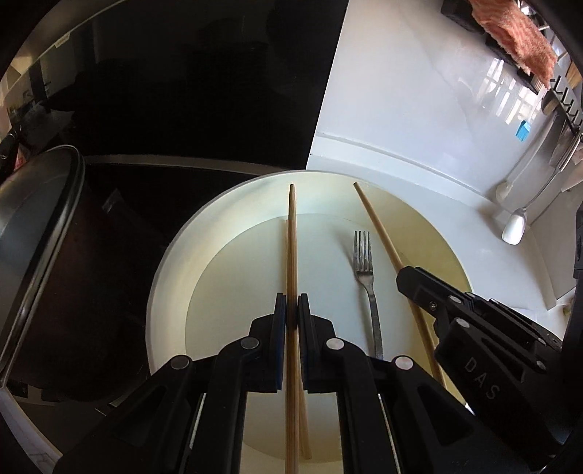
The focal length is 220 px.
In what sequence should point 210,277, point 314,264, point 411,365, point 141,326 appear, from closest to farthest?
1. point 411,365
2. point 141,326
3. point 210,277
4. point 314,264

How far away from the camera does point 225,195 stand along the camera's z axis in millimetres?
181

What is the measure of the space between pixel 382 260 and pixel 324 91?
0.680 feet

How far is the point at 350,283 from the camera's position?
0.217 m

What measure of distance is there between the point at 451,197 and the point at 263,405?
1.628 feet

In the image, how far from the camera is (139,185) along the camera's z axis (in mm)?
276

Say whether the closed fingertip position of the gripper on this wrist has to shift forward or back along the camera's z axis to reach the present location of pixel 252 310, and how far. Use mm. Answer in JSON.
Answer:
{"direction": "forward", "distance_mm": 57}

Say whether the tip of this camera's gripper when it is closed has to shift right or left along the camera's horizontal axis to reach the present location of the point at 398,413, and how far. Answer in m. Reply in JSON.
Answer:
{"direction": "right", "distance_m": 0.034}

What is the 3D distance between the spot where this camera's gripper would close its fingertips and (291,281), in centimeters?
1.2

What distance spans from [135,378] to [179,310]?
73mm

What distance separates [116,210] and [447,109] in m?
0.497

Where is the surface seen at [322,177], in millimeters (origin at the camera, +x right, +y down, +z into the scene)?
(30, -67, 218)

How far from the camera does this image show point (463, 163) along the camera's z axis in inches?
12.95

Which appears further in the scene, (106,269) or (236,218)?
(236,218)

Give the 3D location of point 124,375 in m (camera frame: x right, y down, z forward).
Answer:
(-0.131, 0.102, 0.114)

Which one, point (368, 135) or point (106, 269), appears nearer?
point (106, 269)

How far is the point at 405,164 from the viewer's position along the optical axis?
356 mm

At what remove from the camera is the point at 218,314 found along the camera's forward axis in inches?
7.11

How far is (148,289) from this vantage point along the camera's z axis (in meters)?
0.160

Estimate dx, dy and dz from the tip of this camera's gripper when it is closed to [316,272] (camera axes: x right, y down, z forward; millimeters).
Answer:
(24, -7, 87)

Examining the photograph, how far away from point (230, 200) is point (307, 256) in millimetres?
93

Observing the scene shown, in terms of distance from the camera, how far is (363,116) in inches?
11.99

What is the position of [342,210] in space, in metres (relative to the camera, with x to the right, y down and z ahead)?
(0.057, -0.038, 0.248)

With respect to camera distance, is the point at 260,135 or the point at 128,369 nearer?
the point at 128,369

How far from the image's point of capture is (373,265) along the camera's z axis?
232mm

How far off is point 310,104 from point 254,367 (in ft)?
0.878

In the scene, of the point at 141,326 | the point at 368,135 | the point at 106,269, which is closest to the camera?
the point at 106,269
